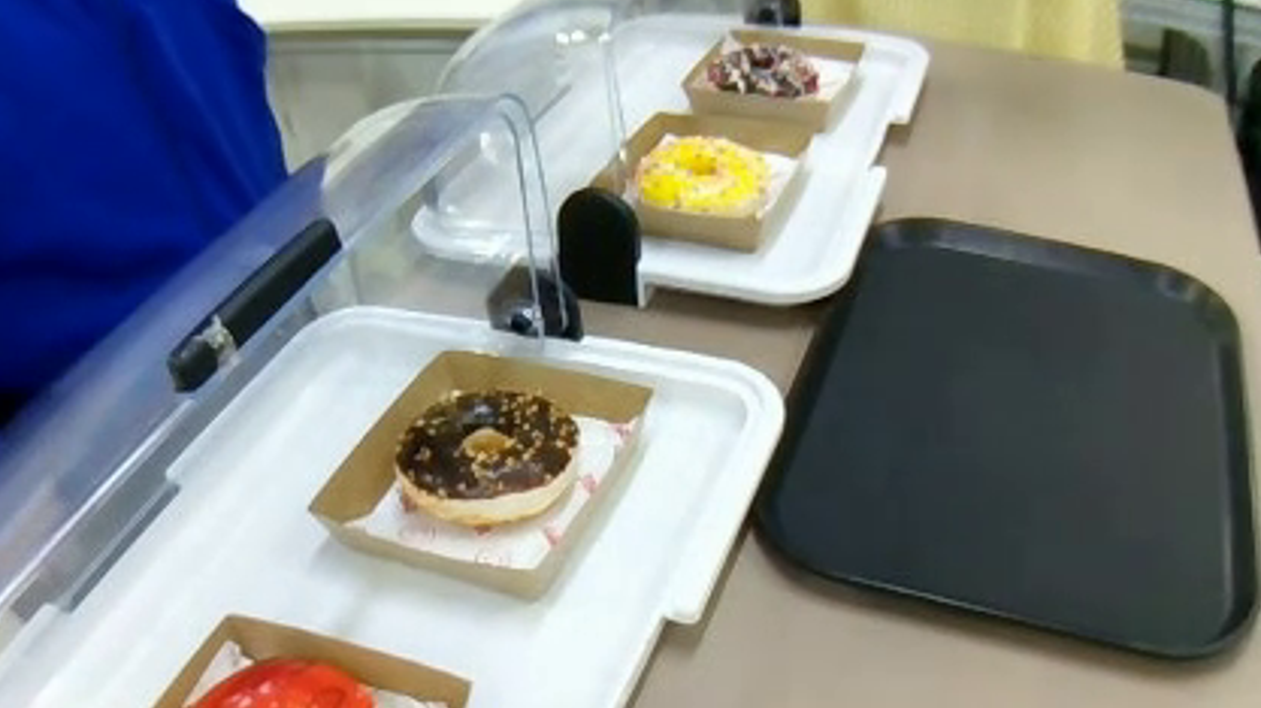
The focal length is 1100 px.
From the image, the width of the chocolate donut at pixel (488, 458) is estimated at 9.3 centimetres.
The chocolate donut at pixel (488, 458) appears at a camera distance of 55.7 centimetres.
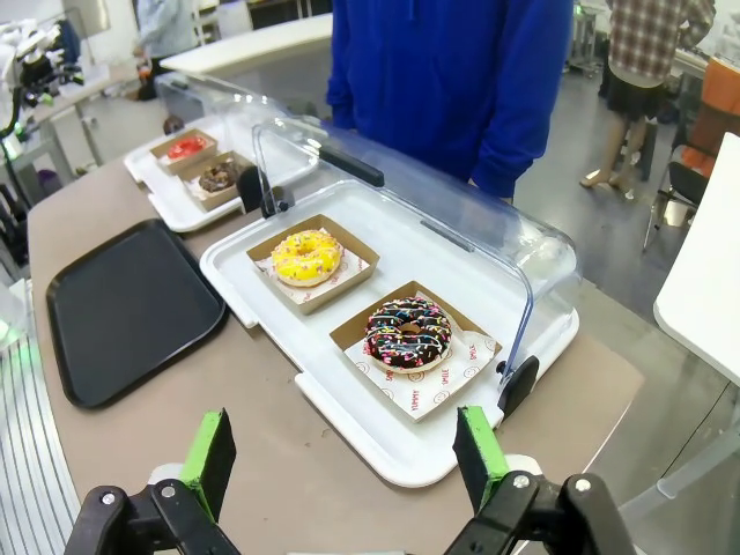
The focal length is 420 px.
From the image, the width of the sprinkled chocolate donut at pixel (409, 332) is estimated at 9.0 centimetres.
The yellow donut at pixel (306, 259) appears at a camera distance of 53.9 centimetres.
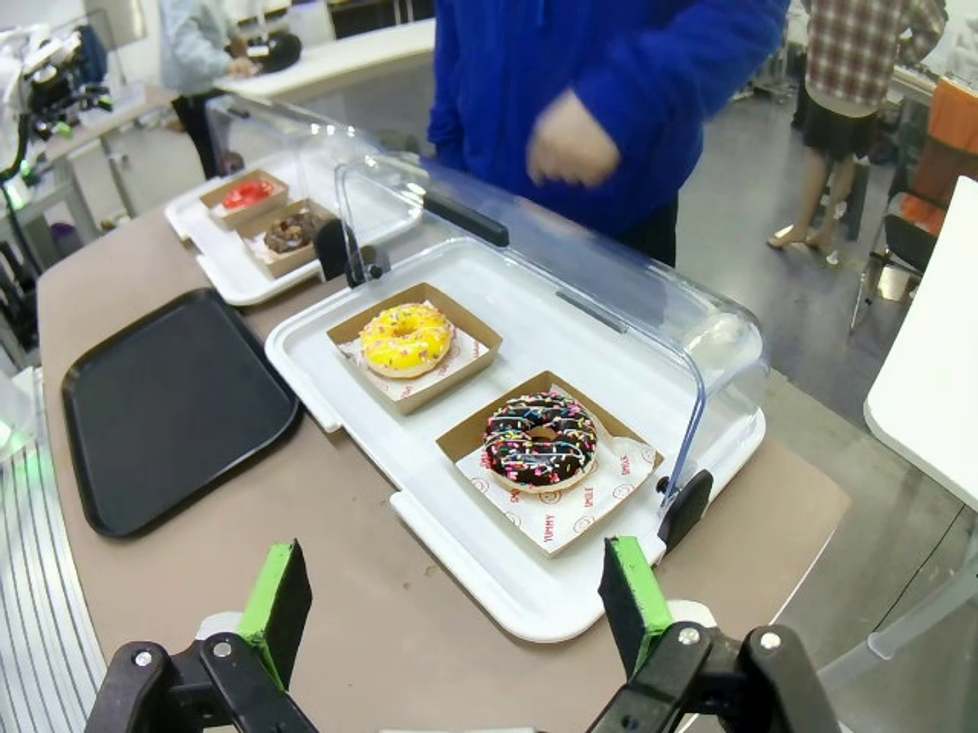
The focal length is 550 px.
The black tray at pixel (174, 400) appears at a camera distance of 55.2 centimetres.
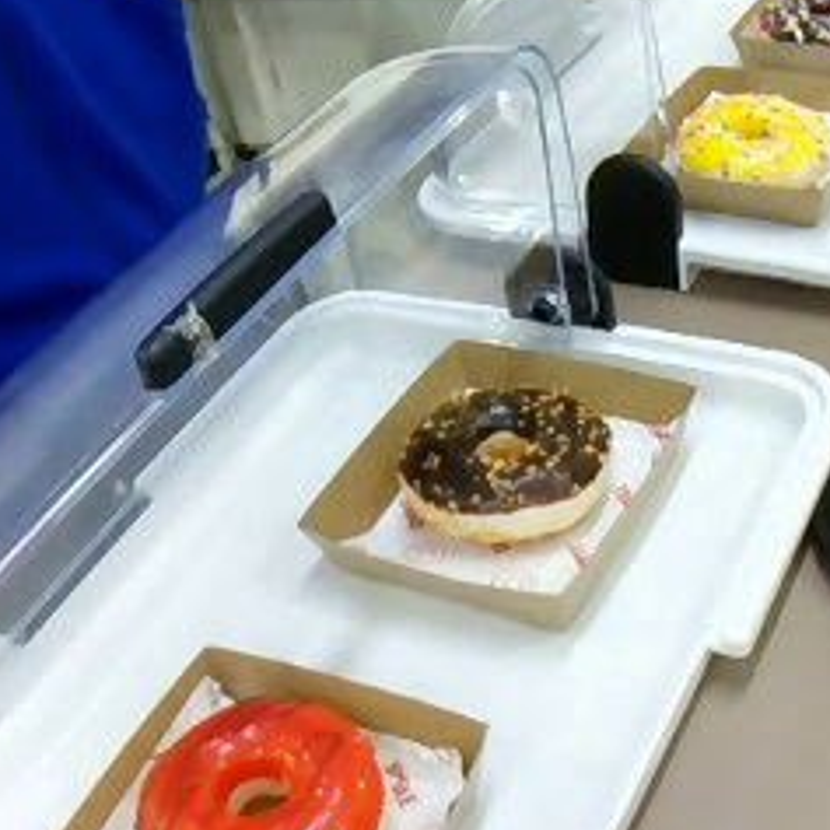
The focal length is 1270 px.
The red donut at pixel (264, 807) appears at a camera distance of 44.3 centimetres.
